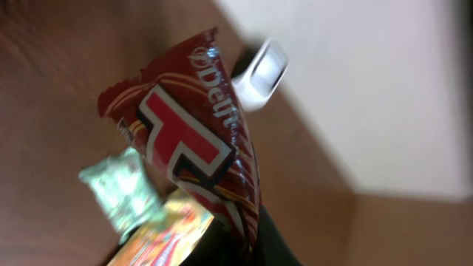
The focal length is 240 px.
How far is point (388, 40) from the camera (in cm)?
46.0
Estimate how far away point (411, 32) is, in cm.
43.3
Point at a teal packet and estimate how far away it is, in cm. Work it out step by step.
Pixel: (115, 178)
Endpoints: (105, 160), (142, 223)
Span in the image = sqrt((142 - 105)**2 + (223 - 160)**2) = 73 px
Actual span ~ 11.3 cm
Depth = focal length * actual span / span in the image = 240 * 11.3 / 73 = 37.2 cm
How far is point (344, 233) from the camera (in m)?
0.90
